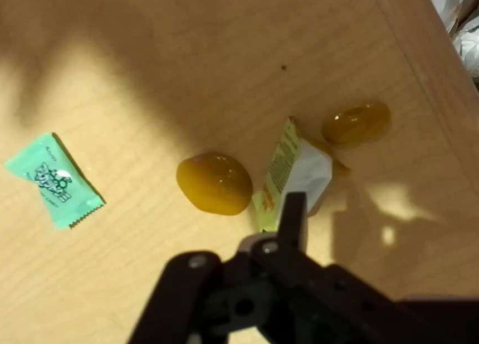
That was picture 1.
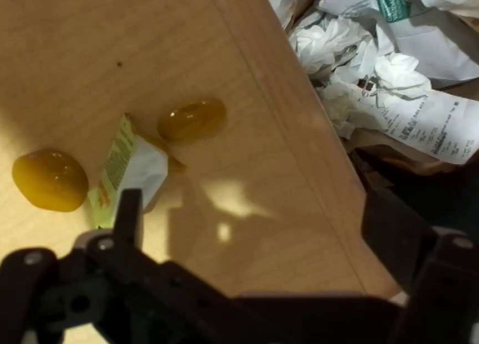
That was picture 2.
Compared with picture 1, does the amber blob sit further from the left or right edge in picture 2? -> right
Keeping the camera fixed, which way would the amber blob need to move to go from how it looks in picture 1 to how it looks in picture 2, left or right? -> left
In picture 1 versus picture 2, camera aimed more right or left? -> left
